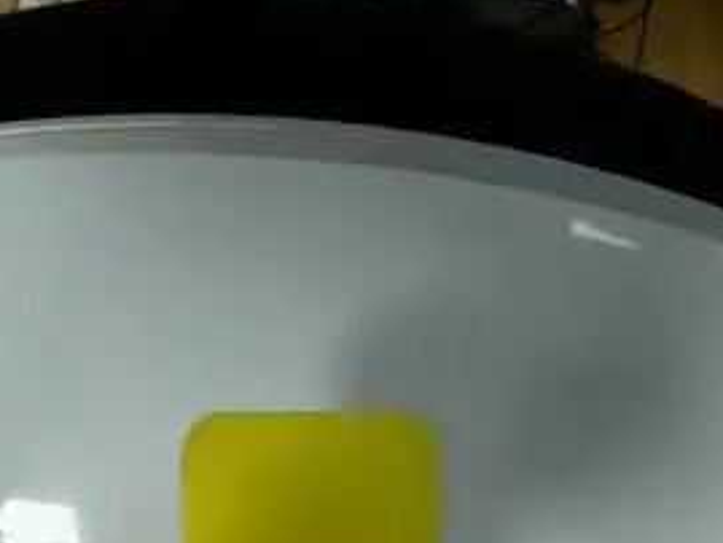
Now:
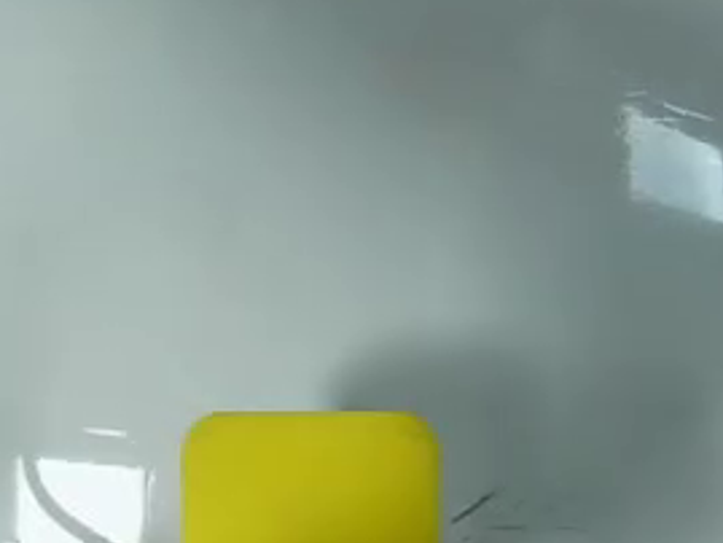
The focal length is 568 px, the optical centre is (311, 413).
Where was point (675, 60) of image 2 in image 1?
[466, 474]
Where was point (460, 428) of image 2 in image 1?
out of view
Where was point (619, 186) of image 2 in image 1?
out of view
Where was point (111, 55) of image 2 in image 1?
out of view
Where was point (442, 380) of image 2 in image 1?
out of view
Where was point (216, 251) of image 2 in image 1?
out of view
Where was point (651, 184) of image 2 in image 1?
out of view
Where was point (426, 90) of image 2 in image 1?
out of view
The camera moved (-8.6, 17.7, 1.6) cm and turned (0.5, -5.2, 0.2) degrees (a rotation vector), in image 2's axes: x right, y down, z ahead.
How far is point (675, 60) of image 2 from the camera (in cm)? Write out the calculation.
Match in image 1: (466, 474)
Lens distortion: too large to triangulate
Depth by eye ≈ 17.3 cm
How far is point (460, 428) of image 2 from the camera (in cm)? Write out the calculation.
Match in image 1: out of view, so can't triangulate
Depth by eye ≈ 17.8 cm
